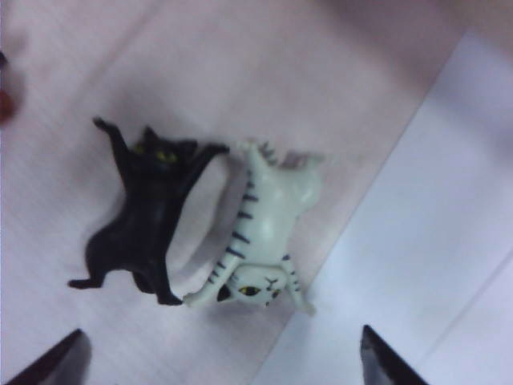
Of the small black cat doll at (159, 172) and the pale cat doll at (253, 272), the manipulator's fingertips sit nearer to the pale cat doll.
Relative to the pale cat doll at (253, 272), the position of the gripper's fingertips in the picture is lower.
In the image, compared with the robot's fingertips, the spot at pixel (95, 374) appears lower.
